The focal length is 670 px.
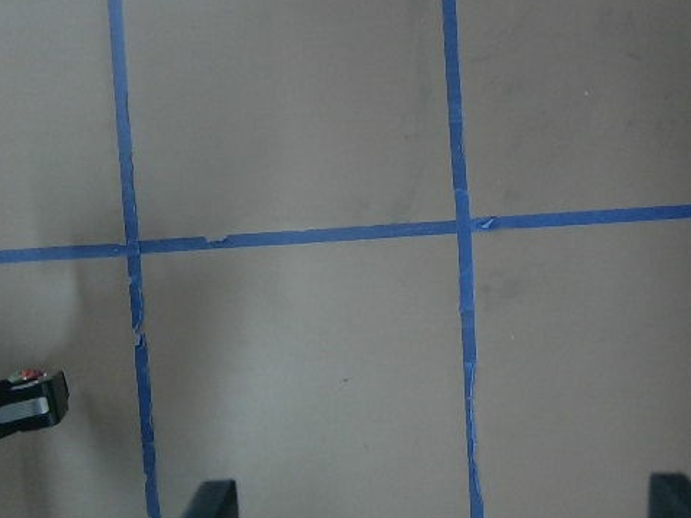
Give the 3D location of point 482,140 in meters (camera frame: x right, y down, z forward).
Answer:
(0.098, -0.086, 0.478)

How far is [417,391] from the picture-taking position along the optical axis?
0.495 m

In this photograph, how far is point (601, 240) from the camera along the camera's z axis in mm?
475

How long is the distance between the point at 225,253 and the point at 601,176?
0.278 m

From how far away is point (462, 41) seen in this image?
0.475 m

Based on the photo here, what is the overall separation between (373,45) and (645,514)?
396mm

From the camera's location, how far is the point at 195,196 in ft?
1.638

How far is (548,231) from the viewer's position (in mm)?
478

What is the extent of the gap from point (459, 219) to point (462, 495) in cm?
20.4

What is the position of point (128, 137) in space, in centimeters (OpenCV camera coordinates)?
(-15.7, -8.9, 50.0)

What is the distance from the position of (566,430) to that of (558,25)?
0.293m

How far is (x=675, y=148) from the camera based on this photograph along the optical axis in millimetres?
466

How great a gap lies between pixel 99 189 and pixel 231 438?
0.208 metres

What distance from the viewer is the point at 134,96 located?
0.498 meters

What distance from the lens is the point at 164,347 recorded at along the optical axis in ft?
1.668

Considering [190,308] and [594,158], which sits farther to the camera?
[190,308]

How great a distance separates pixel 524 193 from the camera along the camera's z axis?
18.83 inches

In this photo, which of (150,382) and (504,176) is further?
(150,382)

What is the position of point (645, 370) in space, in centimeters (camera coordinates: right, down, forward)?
(21.8, 8.1, 47.9)

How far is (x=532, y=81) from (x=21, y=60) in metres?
0.371
